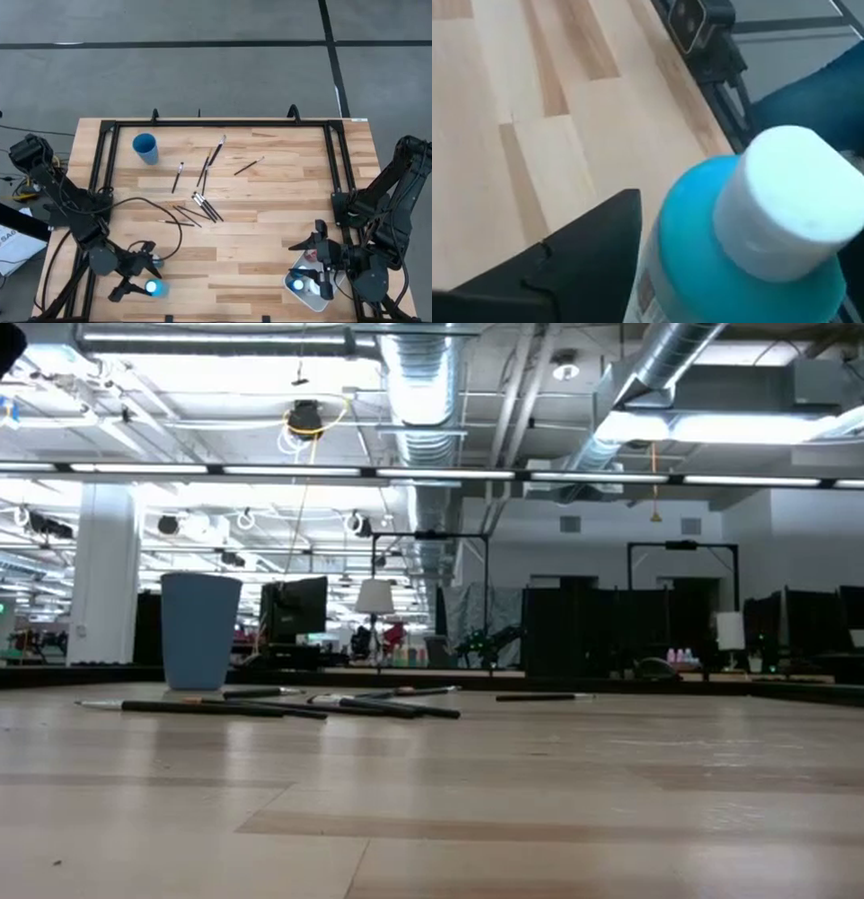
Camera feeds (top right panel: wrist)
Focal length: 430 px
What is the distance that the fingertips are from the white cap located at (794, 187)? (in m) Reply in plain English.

Straight-line range from the fingertips to the white cap located at (794, 187): 0.029 m.

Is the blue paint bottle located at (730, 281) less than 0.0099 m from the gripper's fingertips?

Nope

